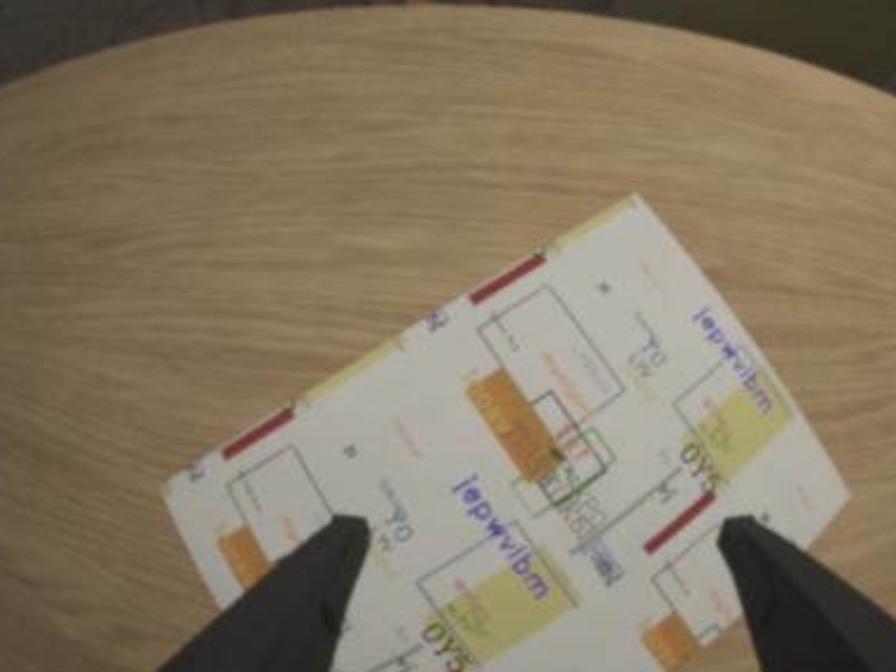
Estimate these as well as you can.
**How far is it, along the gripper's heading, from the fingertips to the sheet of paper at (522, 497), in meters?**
about 0.089 meters

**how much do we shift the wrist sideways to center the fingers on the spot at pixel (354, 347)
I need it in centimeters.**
left 8.3 centimeters

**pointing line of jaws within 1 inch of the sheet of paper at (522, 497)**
no

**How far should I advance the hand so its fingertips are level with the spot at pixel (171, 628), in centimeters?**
about 3.1 centimeters

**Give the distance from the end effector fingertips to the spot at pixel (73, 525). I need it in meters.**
about 0.268 meters

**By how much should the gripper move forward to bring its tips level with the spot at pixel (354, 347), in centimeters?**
about 12.1 centimeters

